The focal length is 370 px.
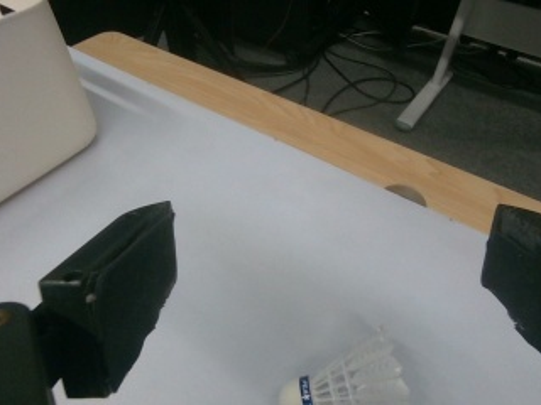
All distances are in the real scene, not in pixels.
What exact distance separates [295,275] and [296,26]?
4.607 ft

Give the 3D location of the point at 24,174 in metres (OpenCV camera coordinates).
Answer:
(-0.226, -0.026, 0.350)

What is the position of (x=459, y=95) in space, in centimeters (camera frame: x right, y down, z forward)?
(82.7, -47.1, 155.8)

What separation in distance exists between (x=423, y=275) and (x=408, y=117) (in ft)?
4.055

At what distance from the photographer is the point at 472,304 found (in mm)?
289

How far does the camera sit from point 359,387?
0.211m

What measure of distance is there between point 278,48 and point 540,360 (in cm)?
157.1

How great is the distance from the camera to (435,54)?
1.769m

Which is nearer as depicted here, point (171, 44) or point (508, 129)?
point (508, 129)

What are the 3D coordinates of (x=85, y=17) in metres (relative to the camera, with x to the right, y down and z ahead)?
(-0.666, -0.669, 1.358)

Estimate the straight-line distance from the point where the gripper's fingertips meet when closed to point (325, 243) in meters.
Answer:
0.220

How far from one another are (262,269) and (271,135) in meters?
0.199

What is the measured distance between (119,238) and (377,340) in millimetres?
191

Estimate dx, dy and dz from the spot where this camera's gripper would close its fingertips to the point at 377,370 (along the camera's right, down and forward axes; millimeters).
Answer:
(47, 91, 96)

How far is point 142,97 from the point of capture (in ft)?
1.529

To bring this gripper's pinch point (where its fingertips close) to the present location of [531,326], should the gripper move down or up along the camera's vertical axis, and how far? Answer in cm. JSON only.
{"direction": "down", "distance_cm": 2.0}

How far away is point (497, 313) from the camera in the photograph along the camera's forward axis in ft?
0.930

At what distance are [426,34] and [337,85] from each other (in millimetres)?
656

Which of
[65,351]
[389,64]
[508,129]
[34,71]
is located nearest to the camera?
[65,351]

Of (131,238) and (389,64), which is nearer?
(131,238)

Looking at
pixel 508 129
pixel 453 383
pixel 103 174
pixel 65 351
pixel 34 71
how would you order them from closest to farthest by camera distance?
pixel 65 351 → pixel 453 383 → pixel 34 71 → pixel 103 174 → pixel 508 129

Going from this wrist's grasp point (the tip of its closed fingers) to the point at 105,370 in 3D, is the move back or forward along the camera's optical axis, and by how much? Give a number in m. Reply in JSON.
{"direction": "back", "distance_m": 0.046}

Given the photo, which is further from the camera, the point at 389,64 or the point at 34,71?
the point at 389,64

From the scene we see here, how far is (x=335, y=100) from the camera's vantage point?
1.530m

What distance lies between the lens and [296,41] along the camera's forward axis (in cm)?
154.9

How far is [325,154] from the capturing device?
0.431 metres

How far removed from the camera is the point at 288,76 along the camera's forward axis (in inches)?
64.89
